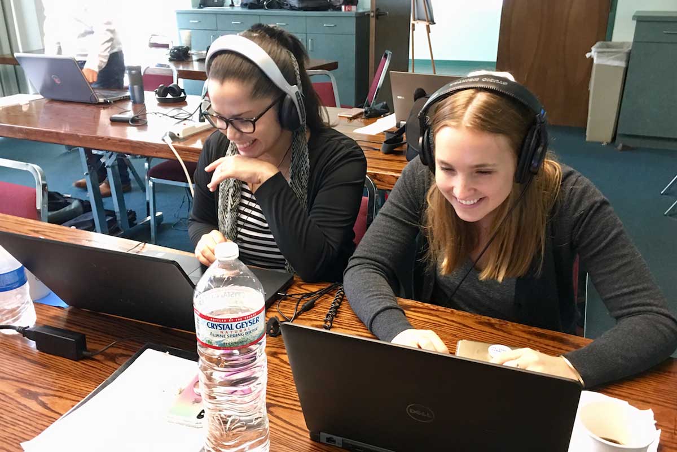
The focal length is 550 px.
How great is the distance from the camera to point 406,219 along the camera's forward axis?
47.9 inches

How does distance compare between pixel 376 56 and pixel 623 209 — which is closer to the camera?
pixel 623 209

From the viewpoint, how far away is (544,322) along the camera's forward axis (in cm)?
117

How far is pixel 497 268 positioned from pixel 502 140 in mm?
289

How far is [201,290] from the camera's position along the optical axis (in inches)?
34.9

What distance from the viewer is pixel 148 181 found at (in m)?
2.74

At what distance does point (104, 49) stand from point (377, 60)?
248cm

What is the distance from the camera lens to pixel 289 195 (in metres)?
1.28

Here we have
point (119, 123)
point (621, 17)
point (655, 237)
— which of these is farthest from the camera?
point (621, 17)

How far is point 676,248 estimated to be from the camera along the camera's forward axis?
2.97m

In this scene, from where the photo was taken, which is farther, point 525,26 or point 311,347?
point 525,26

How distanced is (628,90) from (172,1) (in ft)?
15.3

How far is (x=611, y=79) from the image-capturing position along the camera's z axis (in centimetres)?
465

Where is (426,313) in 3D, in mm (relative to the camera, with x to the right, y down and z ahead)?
(170, 167, 1053)

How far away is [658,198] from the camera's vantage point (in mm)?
3637

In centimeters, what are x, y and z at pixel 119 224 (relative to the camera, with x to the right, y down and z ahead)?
(-117, -1, 293)

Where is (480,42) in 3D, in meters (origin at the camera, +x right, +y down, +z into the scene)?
(2.12, -2.73, 8.18)

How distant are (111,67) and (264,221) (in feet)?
8.03

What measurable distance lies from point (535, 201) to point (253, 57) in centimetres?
67

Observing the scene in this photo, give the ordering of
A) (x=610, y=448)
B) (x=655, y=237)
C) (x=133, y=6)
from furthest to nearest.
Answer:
(x=133, y=6) → (x=655, y=237) → (x=610, y=448)

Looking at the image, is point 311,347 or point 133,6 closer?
point 311,347

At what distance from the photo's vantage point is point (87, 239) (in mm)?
1313

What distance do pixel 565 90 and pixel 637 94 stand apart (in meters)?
0.84
